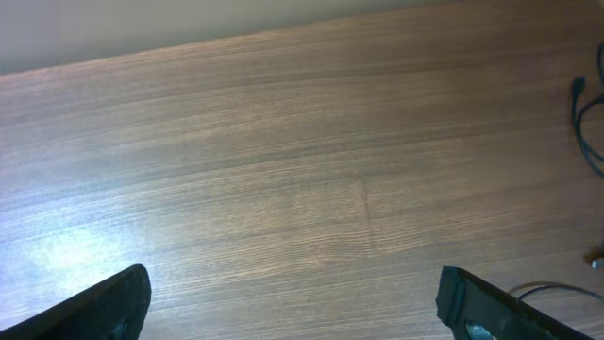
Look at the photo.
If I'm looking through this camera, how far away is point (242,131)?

Around 17.7 in.

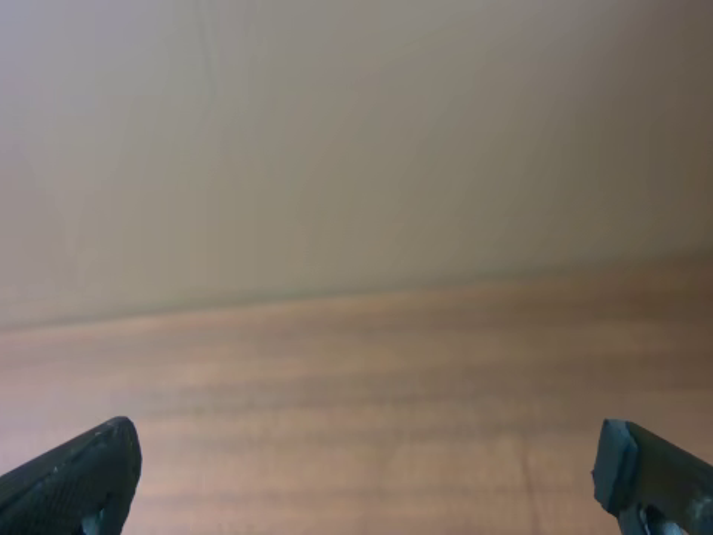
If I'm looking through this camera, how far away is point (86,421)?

Around 19.0 in.

